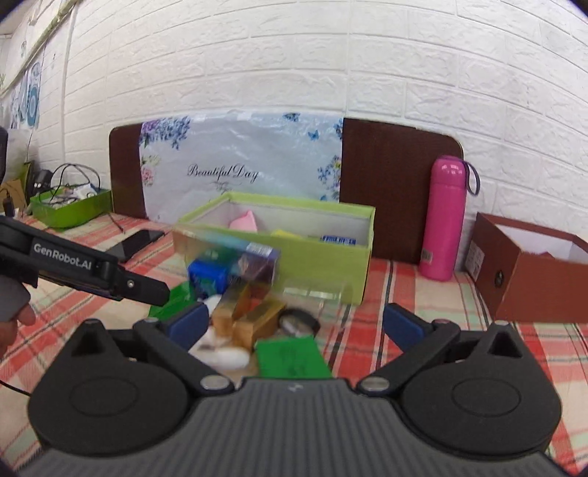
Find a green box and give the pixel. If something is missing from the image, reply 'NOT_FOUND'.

<323, 257>

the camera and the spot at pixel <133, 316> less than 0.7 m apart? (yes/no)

yes

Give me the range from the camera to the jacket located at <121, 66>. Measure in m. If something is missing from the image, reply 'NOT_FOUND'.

NOT_FOUND

